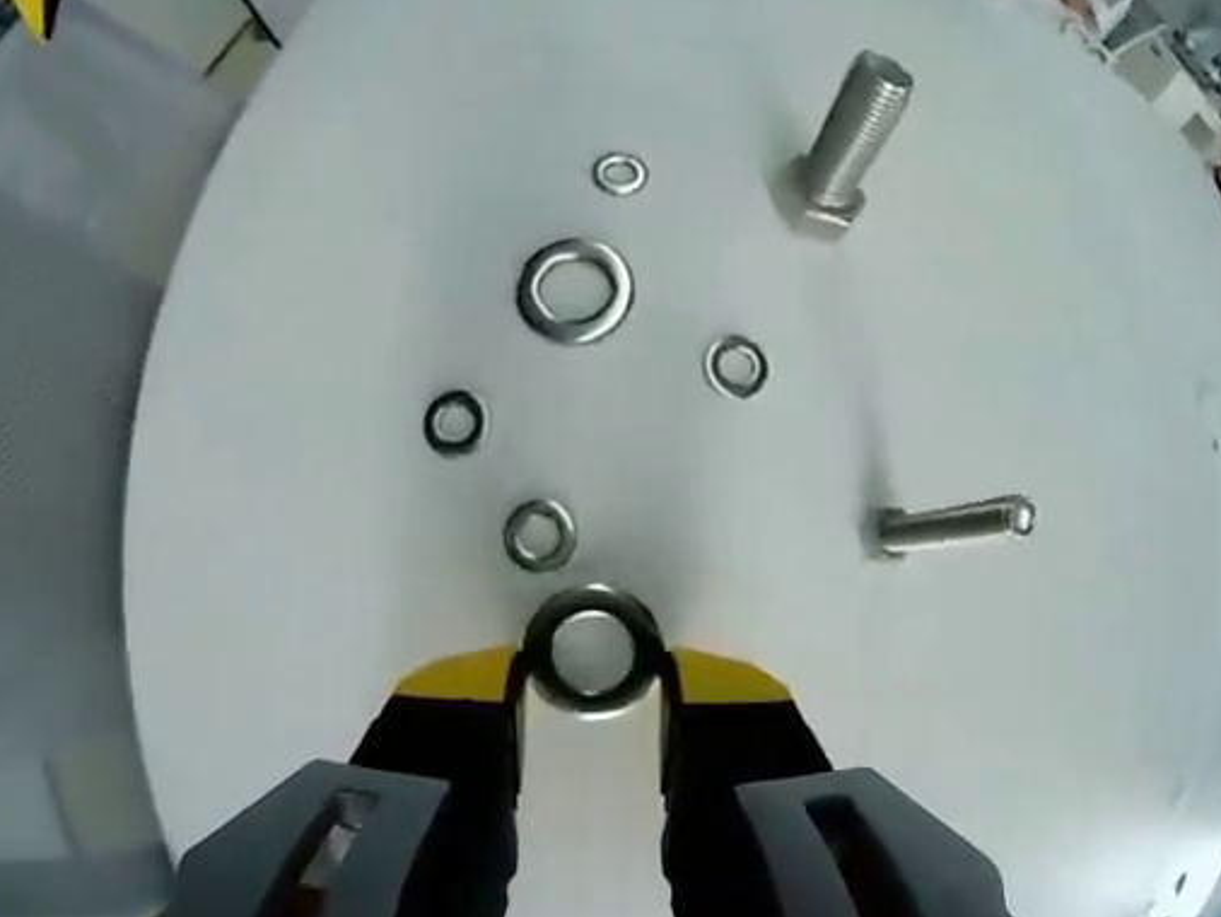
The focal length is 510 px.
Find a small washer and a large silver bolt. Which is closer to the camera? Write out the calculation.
Small washer: at (536, 510), depth ≈ 13.5 cm
Large silver bolt: at (874, 92), depth ≈ 9.5 cm
Compare the depths: 9.5 < 13.5
Answer: large silver bolt
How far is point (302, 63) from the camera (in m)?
0.198
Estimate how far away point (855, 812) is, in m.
0.045
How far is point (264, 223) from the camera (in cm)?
16.7
